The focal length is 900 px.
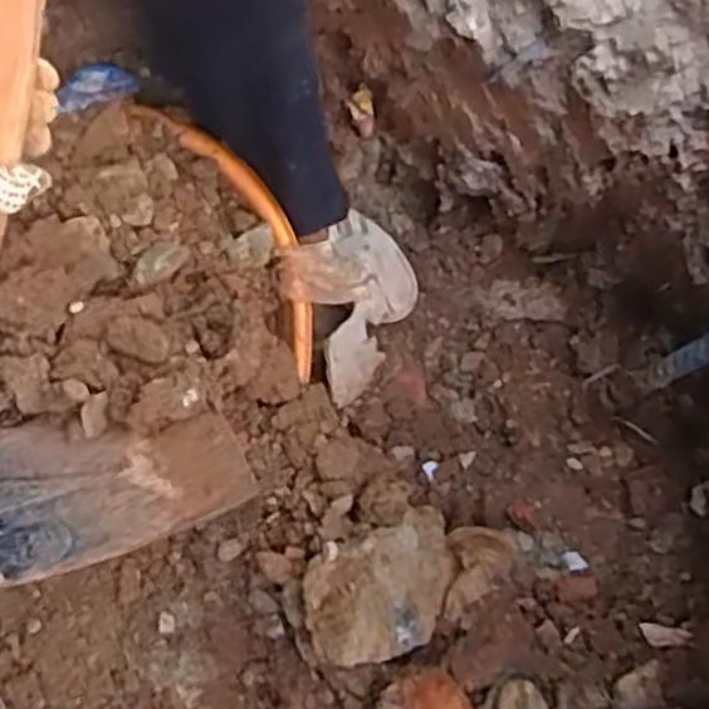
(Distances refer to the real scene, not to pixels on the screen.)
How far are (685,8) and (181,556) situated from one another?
0.676 meters

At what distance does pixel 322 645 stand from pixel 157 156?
488 millimetres

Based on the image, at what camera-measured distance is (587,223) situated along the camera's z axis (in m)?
0.919

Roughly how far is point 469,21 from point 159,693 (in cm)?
70.6

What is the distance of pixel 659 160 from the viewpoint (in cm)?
79.8

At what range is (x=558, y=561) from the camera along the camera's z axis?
95.8 cm

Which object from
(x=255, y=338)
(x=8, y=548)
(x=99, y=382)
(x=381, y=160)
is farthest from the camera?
(x=381, y=160)

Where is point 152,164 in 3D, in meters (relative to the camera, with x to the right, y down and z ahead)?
(-0.199, -0.188, 0.874)

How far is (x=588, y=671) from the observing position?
2.873 feet

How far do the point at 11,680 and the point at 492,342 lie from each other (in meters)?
0.615

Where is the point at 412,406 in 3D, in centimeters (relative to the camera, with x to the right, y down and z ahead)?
(6.5, 5.9, 103.2)

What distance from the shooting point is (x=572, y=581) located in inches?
37.31

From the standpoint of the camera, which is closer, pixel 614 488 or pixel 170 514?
pixel 170 514

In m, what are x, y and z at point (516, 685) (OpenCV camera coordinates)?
(0.142, 0.293, 0.819)

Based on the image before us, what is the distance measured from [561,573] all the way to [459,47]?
1.747 ft

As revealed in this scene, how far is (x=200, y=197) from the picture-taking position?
2.931 ft

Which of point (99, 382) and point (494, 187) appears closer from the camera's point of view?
point (99, 382)

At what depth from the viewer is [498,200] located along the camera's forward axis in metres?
0.932

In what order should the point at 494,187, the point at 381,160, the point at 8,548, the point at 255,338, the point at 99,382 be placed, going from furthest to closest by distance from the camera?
the point at 381,160 > the point at 494,187 > the point at 255,338 > the point at 99,382 > the point at 8,548

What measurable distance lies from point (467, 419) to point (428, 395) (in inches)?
2.00

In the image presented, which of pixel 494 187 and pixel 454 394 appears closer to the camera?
pixel 494 187

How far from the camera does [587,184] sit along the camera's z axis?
861 mm

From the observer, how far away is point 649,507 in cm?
95.5
